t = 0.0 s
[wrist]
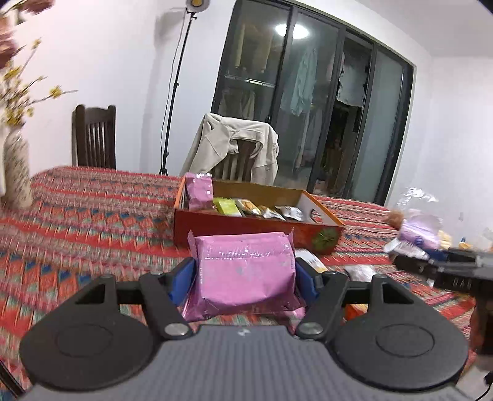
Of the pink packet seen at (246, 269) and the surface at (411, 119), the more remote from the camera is the surface at (411, 119).
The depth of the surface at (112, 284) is 8 centimetres.
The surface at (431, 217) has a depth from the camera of 52 centimetres.
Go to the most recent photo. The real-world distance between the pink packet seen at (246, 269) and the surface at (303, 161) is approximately 245 centimetres.
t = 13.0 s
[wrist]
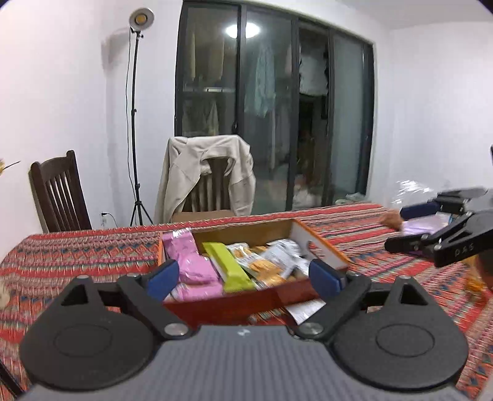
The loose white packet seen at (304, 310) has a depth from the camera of 34 centimetres.
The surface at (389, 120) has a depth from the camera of 236 centimetres.
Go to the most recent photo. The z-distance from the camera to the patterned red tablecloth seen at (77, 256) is 46 centimetres.
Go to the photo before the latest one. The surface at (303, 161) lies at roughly 243 centimetres from the camera.
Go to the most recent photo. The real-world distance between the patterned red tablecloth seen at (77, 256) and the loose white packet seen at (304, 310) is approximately 54 centimetres.
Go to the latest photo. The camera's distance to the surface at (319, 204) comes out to 274 centimetres.
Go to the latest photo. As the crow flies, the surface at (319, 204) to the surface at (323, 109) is 117 centimetres.
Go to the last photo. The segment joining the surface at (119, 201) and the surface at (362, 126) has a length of 279 centimetres.
